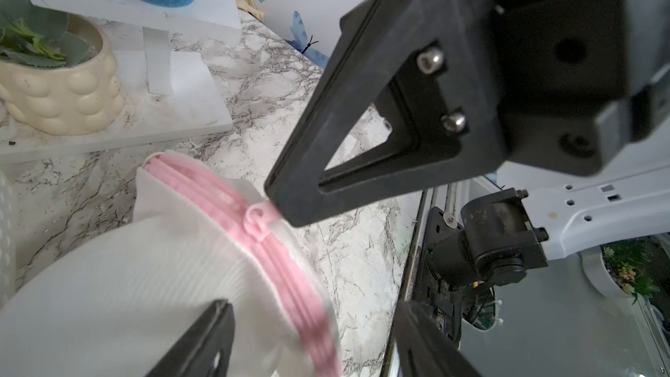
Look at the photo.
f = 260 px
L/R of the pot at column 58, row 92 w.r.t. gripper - left
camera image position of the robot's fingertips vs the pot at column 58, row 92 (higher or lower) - lower
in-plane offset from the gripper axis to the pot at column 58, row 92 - left 9.0 in, then up 1.6 in
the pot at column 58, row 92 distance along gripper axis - 6.8 in
